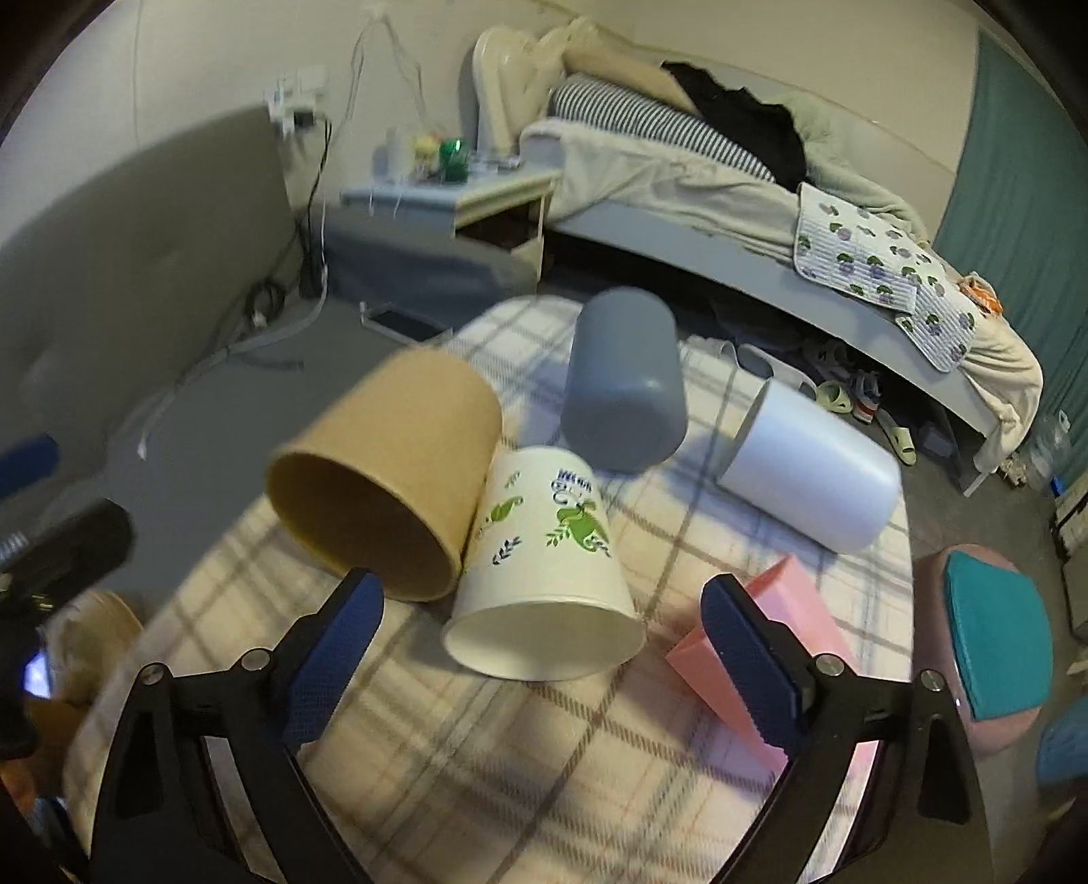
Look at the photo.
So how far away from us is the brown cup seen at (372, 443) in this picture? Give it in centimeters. That's 12.8 centimeters.
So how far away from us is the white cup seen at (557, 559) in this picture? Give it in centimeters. That's 12.9 centimeters.
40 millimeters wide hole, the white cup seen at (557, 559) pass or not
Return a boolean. false
